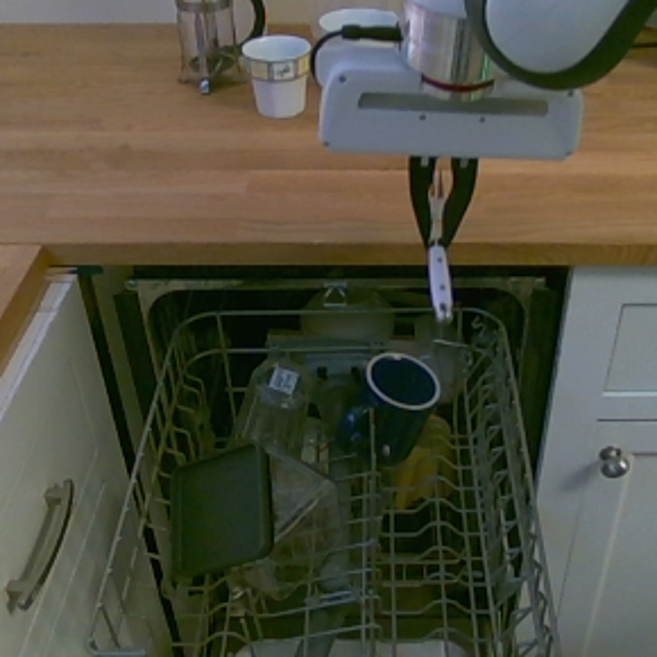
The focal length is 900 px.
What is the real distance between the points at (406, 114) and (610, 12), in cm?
22.9
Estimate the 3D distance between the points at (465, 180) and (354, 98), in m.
0.119
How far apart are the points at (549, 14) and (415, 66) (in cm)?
18.6
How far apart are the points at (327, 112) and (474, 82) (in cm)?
11.2
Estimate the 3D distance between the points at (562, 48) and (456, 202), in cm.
26.3
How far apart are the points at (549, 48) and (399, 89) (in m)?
0.194
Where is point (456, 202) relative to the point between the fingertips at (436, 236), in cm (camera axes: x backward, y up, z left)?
3.8, 2.4, -1.4
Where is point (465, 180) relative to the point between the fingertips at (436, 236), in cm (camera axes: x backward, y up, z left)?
5.4, 4.0, -2.0
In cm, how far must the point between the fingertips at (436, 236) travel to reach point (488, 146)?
11.0
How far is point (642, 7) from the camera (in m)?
0.472
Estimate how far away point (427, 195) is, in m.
0.742
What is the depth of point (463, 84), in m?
0.649
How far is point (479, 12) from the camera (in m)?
0.505
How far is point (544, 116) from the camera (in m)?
0.684
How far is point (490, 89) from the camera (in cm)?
67.0
